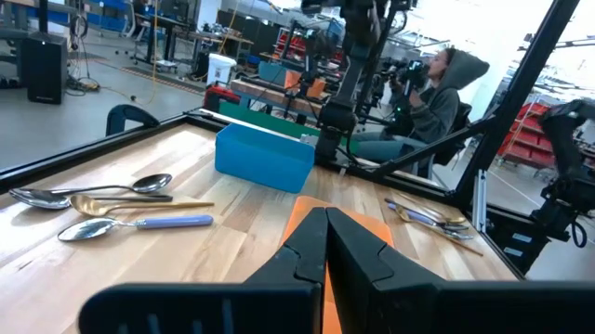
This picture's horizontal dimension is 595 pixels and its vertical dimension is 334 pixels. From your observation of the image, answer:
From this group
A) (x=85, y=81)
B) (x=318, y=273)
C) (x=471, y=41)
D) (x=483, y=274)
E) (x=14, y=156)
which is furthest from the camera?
(x=471, y=41)

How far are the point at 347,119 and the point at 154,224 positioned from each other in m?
0.491

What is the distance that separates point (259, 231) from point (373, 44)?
0.430 m

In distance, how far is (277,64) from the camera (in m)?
2.151

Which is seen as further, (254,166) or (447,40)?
(447,40)

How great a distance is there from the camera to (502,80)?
433.3cm

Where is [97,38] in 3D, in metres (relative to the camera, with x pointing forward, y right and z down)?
(5.260, -3.572, -2.316)

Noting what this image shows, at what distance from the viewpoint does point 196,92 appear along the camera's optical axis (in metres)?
4.966

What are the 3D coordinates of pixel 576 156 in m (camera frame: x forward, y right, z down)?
(0.719, 0.670, -0.032)

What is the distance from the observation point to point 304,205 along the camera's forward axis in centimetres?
38.9

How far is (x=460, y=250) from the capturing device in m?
0.545

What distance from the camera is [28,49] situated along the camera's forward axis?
2711 mm

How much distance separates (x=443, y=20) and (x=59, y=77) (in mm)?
4795

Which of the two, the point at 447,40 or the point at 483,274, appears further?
the point at 447,40

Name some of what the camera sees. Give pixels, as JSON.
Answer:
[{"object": "seated person", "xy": [437, 97]}]

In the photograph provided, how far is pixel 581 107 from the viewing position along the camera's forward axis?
29.26 inches

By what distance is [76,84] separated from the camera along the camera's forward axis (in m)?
3.493

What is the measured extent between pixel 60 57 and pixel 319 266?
147.20 inches
